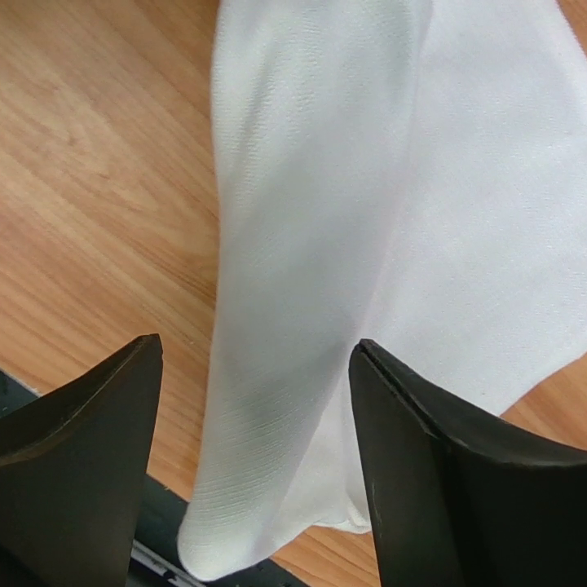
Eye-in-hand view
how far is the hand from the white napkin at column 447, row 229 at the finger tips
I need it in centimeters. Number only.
9.5
